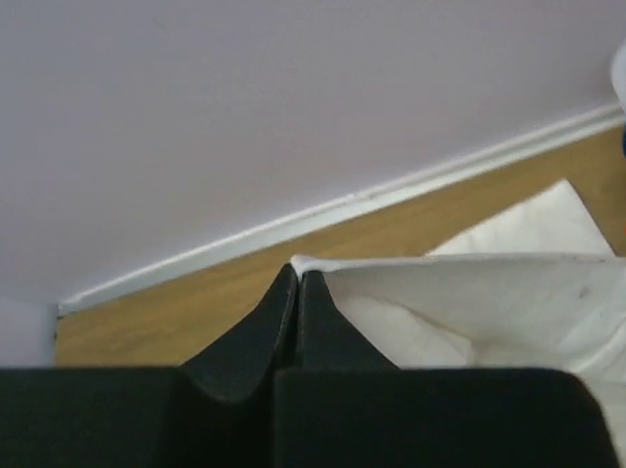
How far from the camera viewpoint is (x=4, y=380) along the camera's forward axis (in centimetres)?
3.5

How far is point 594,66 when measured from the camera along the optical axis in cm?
45.9

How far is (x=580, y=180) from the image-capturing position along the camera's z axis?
0.505 meters

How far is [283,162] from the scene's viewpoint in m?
0.572

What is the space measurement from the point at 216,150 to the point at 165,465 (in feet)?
1.722

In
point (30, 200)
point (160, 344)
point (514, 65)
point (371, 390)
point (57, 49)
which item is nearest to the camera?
point (371, 390)

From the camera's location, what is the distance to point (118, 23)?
379 millimetres

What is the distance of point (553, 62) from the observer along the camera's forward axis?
45.0 centimetres

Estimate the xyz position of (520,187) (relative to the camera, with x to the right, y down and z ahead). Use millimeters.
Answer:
(212, -48, 535)

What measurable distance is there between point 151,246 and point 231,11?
454 millimetres

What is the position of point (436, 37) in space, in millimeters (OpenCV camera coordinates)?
(99, -157, 413)

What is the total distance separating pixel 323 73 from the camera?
1.462 ft

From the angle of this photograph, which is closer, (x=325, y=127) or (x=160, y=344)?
(x=325, y=127)

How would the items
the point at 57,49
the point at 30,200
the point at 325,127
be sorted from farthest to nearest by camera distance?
1. the point at 30,200
2. the point at 325,127
3. the point at 57,49

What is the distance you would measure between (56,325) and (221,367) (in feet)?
3.259

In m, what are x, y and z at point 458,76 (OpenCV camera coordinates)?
(0.128, -0.139, 0.459)

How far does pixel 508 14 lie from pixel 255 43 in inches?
7.75

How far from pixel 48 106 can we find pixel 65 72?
53 mm

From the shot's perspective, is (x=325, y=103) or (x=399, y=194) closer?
(x=325, y=103)

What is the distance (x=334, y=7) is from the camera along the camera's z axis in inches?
14.92

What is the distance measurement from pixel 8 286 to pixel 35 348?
0.430 feet

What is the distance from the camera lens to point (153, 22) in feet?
1.251

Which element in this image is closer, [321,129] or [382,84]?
[382,84]
